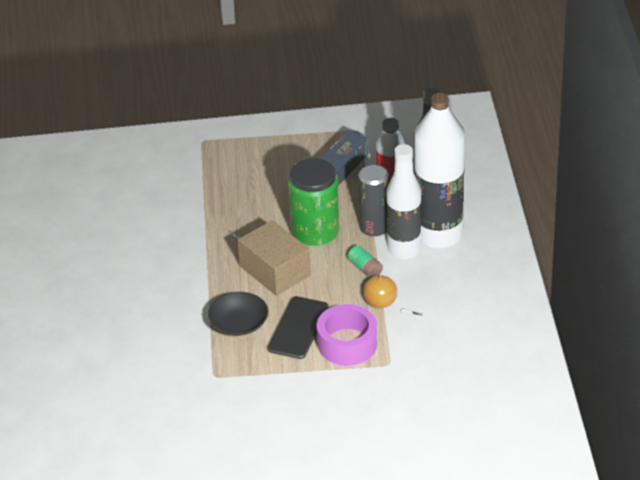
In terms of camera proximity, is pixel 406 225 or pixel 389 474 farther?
pixel 406 225

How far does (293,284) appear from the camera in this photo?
4149 mm

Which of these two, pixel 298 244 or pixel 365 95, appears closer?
pixel 298 244

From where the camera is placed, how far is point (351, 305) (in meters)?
4.042

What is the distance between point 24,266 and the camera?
4.212m

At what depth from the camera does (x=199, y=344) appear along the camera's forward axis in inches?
159.46

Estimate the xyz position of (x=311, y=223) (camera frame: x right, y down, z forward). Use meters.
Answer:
(-0.015, -0.030, 4.184)

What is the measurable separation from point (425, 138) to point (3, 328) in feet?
2.666

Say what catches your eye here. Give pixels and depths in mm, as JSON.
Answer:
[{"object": "bowl", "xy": [238, 313], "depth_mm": 4099}, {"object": "bottle", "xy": [440, 174], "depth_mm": 4100}]

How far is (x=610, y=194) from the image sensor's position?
4199 mm

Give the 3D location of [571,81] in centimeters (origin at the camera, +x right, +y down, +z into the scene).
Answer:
(48.3, -30.4, 446.9)

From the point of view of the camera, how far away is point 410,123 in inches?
176.46

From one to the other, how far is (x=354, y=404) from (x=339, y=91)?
209.5 cm

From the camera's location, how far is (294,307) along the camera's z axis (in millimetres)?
4100

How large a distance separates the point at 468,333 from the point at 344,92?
6.408ft

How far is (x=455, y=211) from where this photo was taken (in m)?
4.172

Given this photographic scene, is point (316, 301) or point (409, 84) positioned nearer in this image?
point (316, 301)

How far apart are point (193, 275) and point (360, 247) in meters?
0.304
